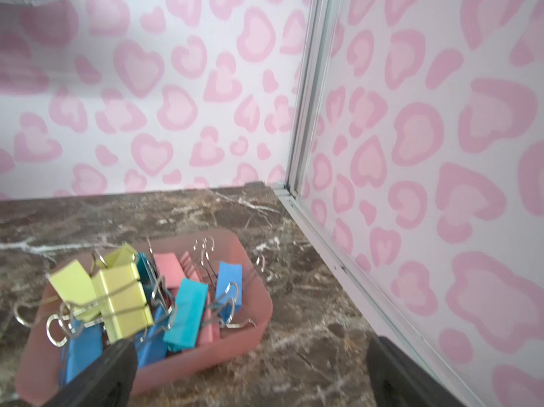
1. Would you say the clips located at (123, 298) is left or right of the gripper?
left
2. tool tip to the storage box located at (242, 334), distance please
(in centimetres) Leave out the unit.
10.2
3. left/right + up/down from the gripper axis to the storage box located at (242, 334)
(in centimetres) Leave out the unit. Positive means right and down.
[-0.6, 7.5]
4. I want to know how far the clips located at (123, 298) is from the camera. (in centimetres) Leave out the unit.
19.4
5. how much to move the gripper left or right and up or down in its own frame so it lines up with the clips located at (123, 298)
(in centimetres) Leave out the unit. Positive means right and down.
[-10.2, 5.4]
